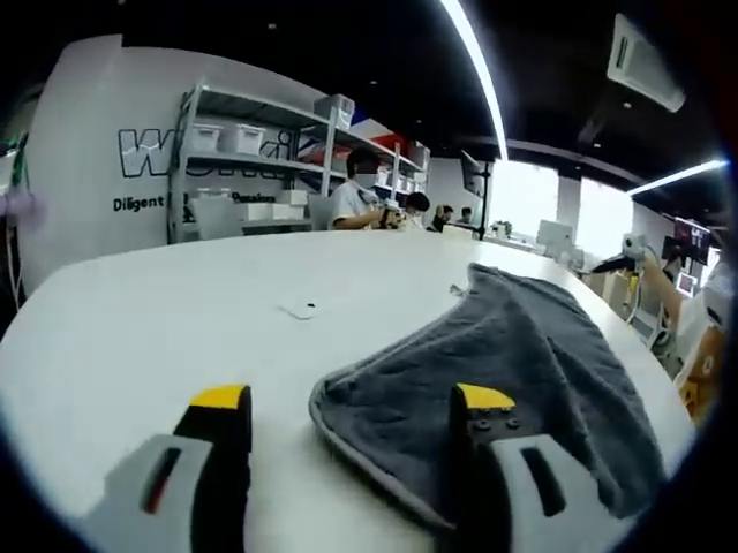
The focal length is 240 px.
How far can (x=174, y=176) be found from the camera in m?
1.555

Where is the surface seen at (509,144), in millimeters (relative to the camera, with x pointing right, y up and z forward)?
(3529, 3306, 4571)

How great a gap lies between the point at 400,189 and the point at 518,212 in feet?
12.141

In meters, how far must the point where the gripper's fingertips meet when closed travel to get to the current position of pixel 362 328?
0.140

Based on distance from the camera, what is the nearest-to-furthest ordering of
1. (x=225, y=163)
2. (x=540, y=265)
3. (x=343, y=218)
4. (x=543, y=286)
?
(x=543, y=286) → (x=540, y=265) → (x=343, y=218) → (x=225, y=163)

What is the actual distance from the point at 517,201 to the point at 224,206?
676.5 centimetres

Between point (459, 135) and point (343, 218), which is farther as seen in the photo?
point (459, 135)

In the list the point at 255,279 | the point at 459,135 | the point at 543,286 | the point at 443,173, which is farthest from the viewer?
the point at 443,173

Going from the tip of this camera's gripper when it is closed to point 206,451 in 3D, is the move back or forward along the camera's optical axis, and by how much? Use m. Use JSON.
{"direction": "back", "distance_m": 0.065}

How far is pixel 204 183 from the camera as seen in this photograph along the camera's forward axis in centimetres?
188.7

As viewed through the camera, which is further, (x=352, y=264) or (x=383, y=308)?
(x=352, y=264)

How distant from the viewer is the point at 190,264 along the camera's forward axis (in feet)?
1.378

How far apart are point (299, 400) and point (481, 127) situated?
5.722 metres

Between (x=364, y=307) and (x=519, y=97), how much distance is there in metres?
4.410

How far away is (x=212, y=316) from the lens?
0.240 meters

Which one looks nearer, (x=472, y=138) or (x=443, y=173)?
(x=472, y=138)

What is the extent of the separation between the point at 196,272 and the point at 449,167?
688.7 centimetres

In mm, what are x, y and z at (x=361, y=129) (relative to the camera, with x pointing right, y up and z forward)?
(-76, 2789, 3956)

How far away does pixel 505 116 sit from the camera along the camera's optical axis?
3.356 metres

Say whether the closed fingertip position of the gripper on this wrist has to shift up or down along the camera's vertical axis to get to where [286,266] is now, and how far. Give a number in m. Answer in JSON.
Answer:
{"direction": "up", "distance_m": 0.075}

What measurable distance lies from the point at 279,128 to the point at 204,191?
145.9cm

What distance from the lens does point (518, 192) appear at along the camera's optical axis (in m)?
5.419

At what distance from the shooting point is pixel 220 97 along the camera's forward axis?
1.324 meters

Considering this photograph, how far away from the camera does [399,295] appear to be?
1.250ft

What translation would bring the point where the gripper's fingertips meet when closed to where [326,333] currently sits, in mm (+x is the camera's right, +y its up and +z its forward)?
(-37, -6, 121)

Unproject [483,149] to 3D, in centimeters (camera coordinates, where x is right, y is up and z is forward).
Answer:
(322.0, 353.9, 541.3)

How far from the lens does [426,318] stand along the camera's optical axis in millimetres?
303
